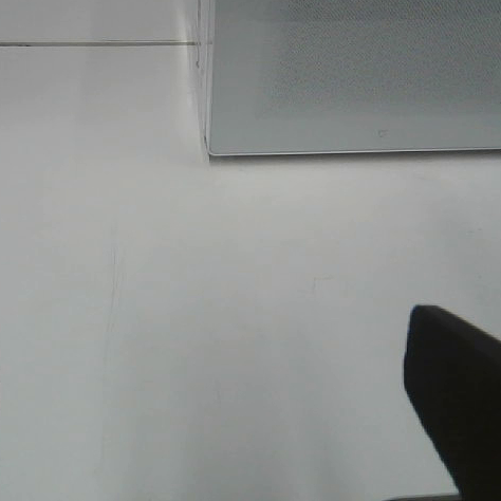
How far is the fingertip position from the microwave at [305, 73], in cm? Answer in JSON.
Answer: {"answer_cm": 40.4}
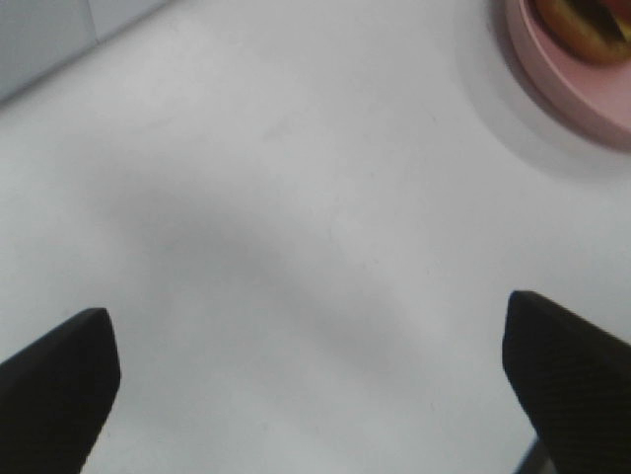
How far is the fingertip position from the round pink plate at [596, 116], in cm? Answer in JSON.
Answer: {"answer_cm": 28.2}
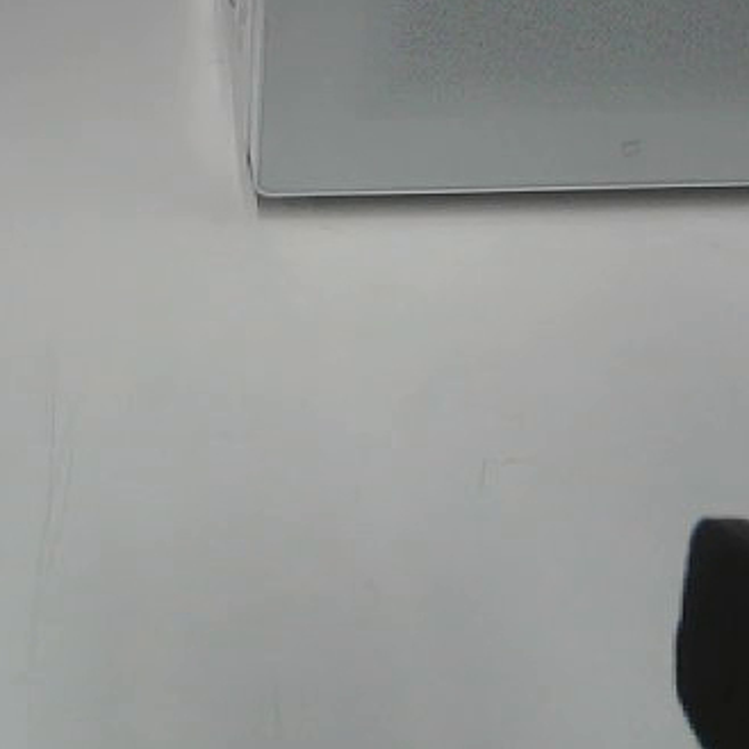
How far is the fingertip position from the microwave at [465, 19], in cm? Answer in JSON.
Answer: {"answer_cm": 40.4}
